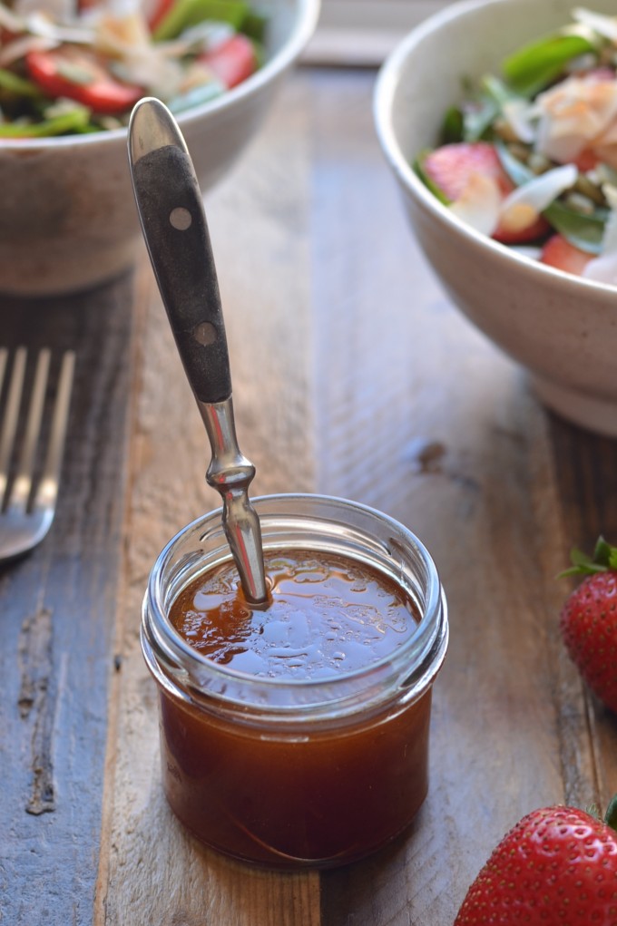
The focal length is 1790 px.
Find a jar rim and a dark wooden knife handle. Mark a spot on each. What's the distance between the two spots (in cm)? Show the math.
Jar rim: pixel (337, 685), depth ≈ 36.1 cm
Dark wooden knife handle: pixel (184, 267), depth ≈ 37.2 cm
Gap across the image ≈ 9.1 cm
Depth gap = 37.2 − 36.1 = 1.1 cm
Straight-line distance = √(gap across the image² + depth gap²) = √(9.1² + 1.1²) = 9.2 cm
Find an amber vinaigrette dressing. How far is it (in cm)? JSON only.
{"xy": [282, 721], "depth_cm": 36.5}
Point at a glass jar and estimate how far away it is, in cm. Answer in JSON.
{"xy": [298, 728], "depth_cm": 36.5}
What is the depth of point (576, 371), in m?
0.47
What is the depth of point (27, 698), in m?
0.43
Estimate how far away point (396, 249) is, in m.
0.62
